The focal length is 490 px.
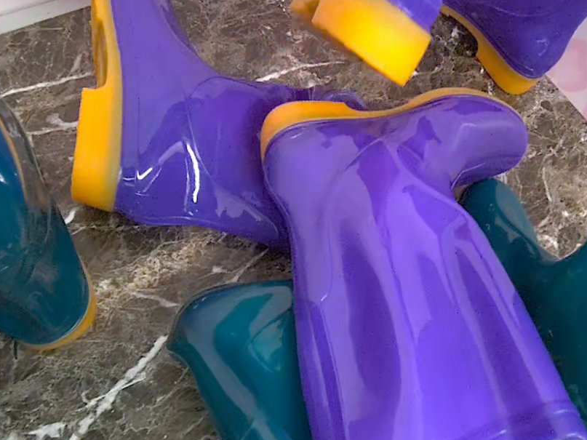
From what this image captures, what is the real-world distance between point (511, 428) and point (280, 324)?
0.147 m

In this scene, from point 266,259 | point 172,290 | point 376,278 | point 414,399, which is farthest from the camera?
point 266,259

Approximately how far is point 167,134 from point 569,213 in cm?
41.5

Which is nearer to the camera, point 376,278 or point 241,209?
point 376,278

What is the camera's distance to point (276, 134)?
1.215ft

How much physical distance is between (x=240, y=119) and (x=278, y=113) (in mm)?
39

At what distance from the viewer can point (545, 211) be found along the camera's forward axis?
50.0 centimetres

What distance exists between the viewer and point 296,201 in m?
0.337

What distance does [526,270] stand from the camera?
36.8cm

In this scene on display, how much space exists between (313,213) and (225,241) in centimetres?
11.6

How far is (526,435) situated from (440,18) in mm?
497

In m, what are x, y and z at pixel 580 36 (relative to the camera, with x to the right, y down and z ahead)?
(0.371, -0.218, 0.615)

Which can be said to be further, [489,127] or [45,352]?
[489,127]

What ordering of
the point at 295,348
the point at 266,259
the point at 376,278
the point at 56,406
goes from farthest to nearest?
the point at 266,259, the point at 56,406, the point at 295,348, the point at 376,278

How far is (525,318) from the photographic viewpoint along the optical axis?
271 mm

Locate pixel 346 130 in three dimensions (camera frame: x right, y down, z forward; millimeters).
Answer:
(40, -58, 355)

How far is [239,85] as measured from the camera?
41.9 centimetres

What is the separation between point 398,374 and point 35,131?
347mm

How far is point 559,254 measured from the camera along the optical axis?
0.478 m

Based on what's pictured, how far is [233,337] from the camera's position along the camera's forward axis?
0.293 m

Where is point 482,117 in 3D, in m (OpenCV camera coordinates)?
(0.156, -0.077, 0.394)

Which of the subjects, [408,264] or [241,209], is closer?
[408,264]

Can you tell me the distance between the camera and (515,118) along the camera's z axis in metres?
0.411
